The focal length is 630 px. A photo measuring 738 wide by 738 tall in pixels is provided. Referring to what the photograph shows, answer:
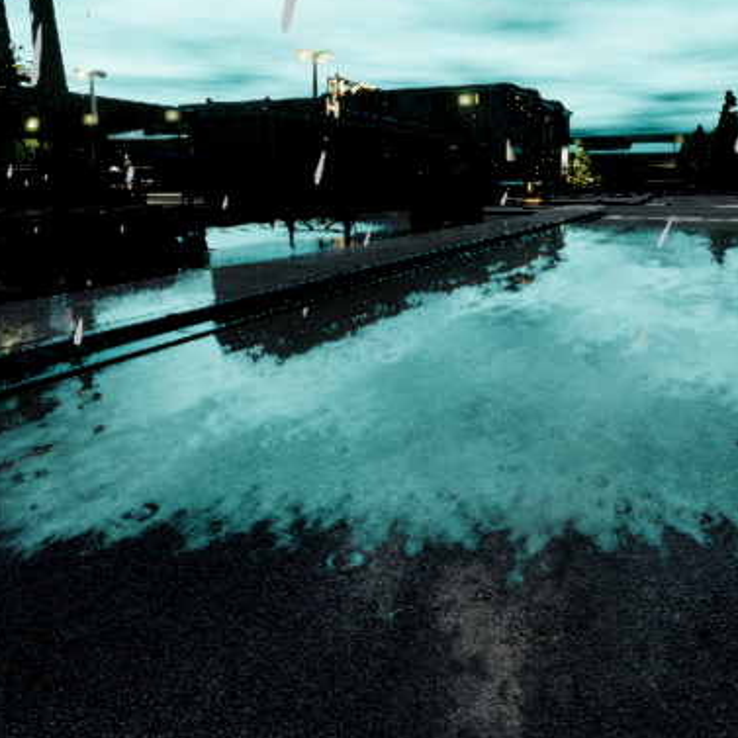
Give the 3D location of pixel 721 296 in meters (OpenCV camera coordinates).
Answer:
(6.31, -1.28, 10.35)

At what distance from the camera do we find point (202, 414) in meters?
5.81

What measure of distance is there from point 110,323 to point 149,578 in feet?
17.3

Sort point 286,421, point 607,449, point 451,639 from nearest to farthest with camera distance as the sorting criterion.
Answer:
point 451,639 < point 607,449 < point 286,421

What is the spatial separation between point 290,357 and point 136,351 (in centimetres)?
178

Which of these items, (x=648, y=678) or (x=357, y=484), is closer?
(x=648, y=678)

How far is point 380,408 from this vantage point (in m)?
5.74

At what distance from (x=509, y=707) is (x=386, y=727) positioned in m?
0.48

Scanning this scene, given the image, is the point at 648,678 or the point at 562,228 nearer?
the point at 648,678

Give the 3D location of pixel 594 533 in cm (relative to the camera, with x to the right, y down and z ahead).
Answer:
(132, 95, 358)

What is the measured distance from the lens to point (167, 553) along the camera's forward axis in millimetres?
3737

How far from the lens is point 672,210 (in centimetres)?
4235

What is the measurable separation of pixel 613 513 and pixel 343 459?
196cm

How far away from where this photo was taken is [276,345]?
8032 mm

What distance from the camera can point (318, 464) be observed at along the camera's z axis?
469 cm

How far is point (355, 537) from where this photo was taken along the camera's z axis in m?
3.74

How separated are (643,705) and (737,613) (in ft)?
2.63

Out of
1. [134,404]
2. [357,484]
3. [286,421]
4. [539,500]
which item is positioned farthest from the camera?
[134,404]

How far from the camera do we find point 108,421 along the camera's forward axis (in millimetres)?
5738

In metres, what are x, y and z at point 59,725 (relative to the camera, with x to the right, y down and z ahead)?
(-1.12, 1.32, 2.67)

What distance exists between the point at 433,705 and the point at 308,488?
1.98 metres

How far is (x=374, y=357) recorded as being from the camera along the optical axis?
7358mm

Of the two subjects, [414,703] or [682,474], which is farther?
[682,474]
